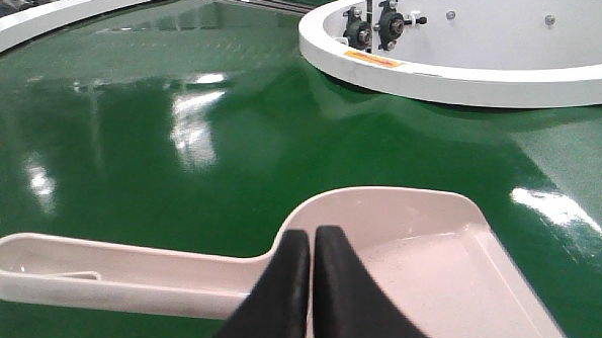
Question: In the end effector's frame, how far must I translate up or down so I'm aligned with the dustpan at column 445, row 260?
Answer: Move 5.1 in down.

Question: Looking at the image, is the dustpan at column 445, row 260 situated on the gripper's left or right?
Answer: I'd say right.

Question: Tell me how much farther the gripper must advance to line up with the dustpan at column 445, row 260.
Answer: 7.1 in in the pointing direction.

